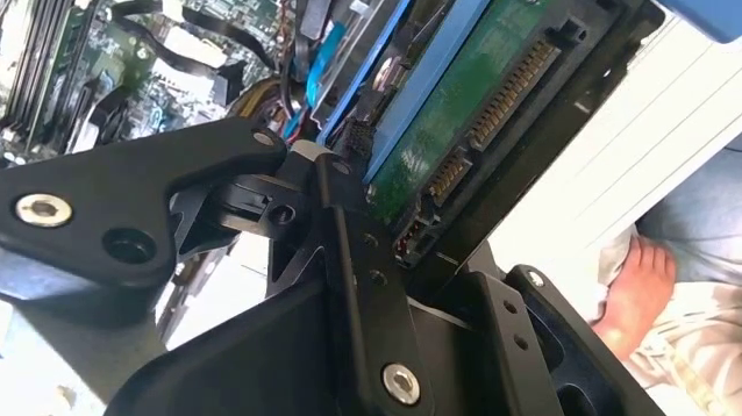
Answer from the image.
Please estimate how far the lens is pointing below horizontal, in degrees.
54°
